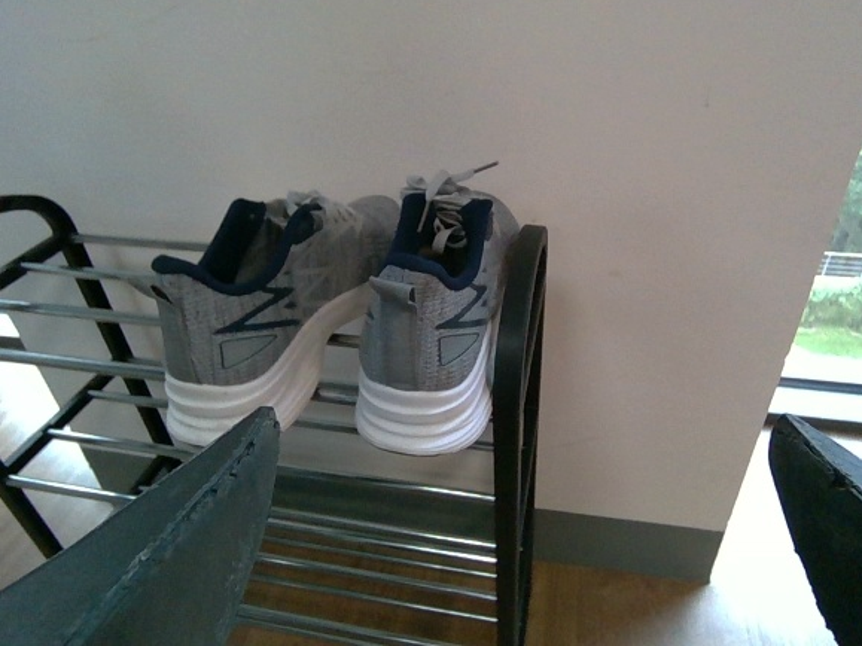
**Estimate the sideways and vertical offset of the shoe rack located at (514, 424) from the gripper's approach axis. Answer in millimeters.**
Right 15 mm / down 190 mm

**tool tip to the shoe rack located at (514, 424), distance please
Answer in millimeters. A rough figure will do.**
About 284 mm

